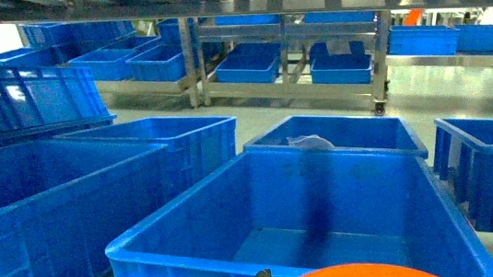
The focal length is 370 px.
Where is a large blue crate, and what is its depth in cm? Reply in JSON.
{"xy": [351, 133], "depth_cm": 108.7}
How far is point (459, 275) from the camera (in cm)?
34.1
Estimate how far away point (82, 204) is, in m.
0.52
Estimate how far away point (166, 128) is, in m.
1.19
